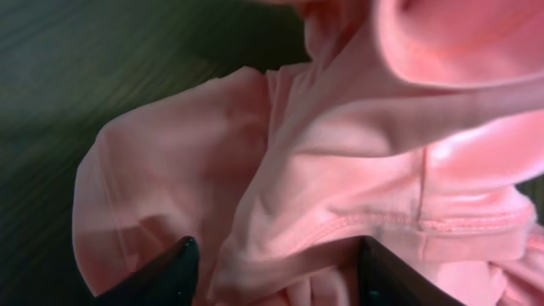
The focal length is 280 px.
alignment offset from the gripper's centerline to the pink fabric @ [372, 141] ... 1.3 inches to the right / 1.4 inches up
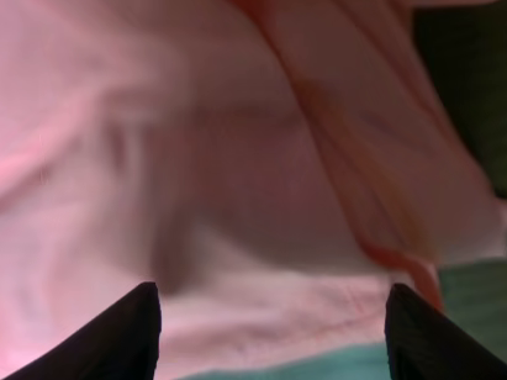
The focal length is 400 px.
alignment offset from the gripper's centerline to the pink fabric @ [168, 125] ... 1.0 inches to the left / 1.6 inches up
